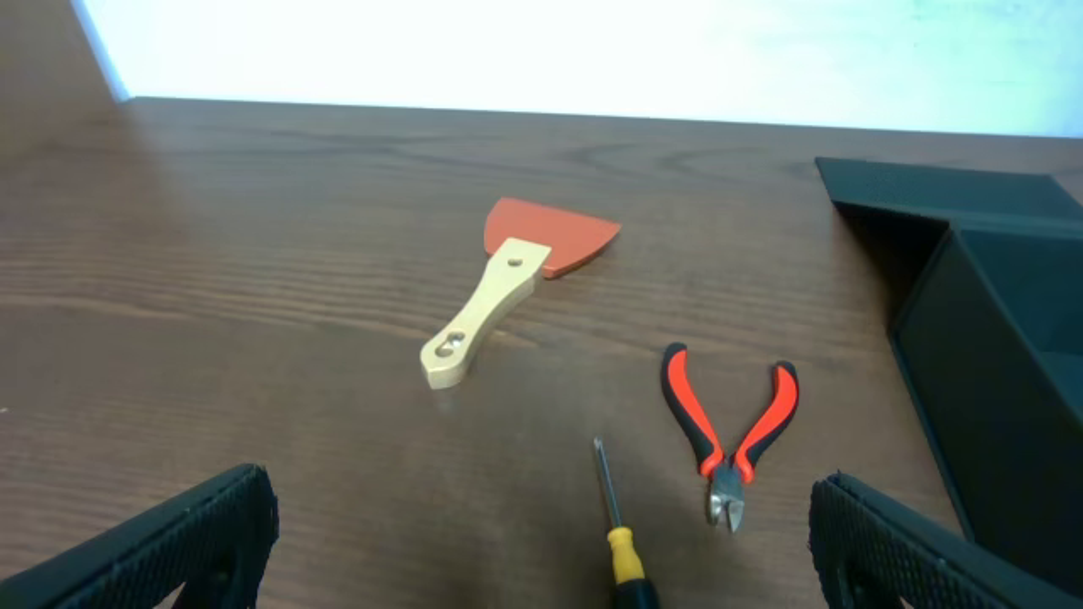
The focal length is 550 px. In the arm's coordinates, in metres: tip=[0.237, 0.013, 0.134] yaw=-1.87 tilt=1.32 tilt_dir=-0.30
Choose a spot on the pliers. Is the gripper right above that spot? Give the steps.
Pliers: at (731, 472)
Where the gripper would land: below the image
Gap right in the image ≈ 0.088 m
Gap up in the image ≈ 0.092 m
Image right, in the arm's axes = (cos(yaw), sin(yaw)) = (cos(-1.87), sin(-1.87)) = (-0.295, -0.956)
Image up, in the arm's axes = (-sin(yaw), cos(yaw)) = (0.956, -0.295)
Move = gap right * image right + gap up * image up = 0.088 * (-0.295, -0.956) + 0.092 * (0.956, -0.295) = (0.062, -0.111) m
Goal = tip + move = (0.237, 0.013) + (0.062, -0.111) = (0.299, -0.098) m
Distance to move = sqrt(0.062^2 + (-0.111)^2) = 0.127 m
Lined up (within 0.02 m)? 0.127 >= 0.02, so no
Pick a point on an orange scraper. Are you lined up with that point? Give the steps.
Orange scraper: at (544, 239)
Where the gripper would land: below the image
Gap right in the image ≈ 0.000 m
Gap up in the image ≈ 0.274 m
Image right, in the arm's axes = (cos(yaw), sin(yaw)) = (cos(-1.87), sin(-1.87)) = (-0.295, -0.956)
Image up, in the arm's axes = (-sin(yaw), cos(yaw)) = (0.956, -0.295)
Move = gap right * image right + gap up * image up = 0.000 * (-0.295, -0.956) + 0.274 * (0.956, -0.295) = (0.262, -0.081) m
Goal = tip + move = (0.237, 0.013) + (0.262, -0.081) = (0.499, -0.068) m
Distance to move = sqrt(0.262^2 + (-0.081)^2) = 0.274 m
Lined up (within 0.02 m)? 0.274 >= 0.02, so no
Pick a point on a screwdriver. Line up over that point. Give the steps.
Screwdriver: at (626, 574)
Where the gripper would land: below the image
Gap right in the image ≈ 0.034 m
Gap up in the image ≈ 0.045 m
Image right, in the arm's axes = (cos(yaw), sin(yaw)) = (cos(-1.87), sin(-1.87)) = (-0.295, -0.956)
Image up, in the arm's axes = (-sin(yaw), cos(yaw)) = (0.956, -0.295)
Move = gap right * image right + gap up * image up = 0.034 * (-0.295, -0.956) + 0.045 * (0.956, -0.295) = (0.033, -0.046) m
Goal = tip + move = (0.237, 0.013) + (0.033, -0.046) = (0.270, -0.033) m
Distance to move = sqrt(0.033^2 + (-0.046)^2) = 0.057 m
Lined up already (within 0.02 m)? 0.057 >= 0.02, so no
